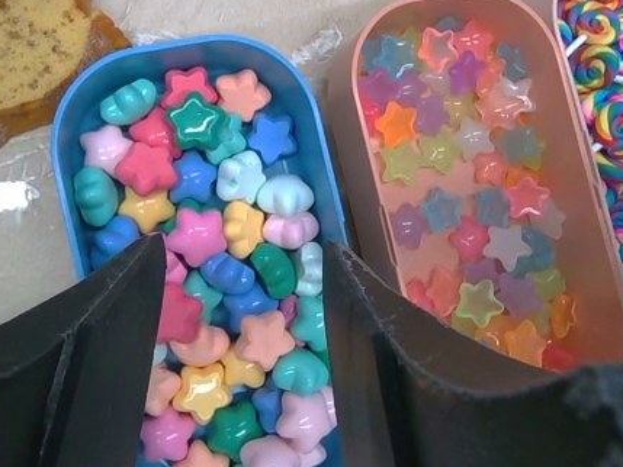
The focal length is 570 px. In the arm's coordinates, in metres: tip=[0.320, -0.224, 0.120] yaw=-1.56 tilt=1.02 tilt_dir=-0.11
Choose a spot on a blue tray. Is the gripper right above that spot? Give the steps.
Blue tray: pixel (221, 52)
Spot straight below the gripper: (213, 253)
Offset right in the picture ≈ 0.001 m
Offset up in the picture ≈ 0.080 m
Picture right, in the arm's axes = (cos(yaw), sin(yaw)) = (cos(-1.56), sin(-1.56)) = (0.011, -1.000)
Picture up, in the arm's axes = (-sin(yaw), cos(yaw)) = (1.000, 0.011)
Move = offset right * picture right + offset up * picture up = 0.001 * (0.011, -1.000) + 0.080 * (1.000, 0.011) = (0.080, 0.000) m
Target = tip + move = (0.320, -0.224) + (0.080, 0.000) = (0.400, -0.224) m
Distance to move = sqrt(0.080^2 + 0.000^2) = 0.080 m
Lined up (within 0.02 m)? 0.080 >= 0.02, so no
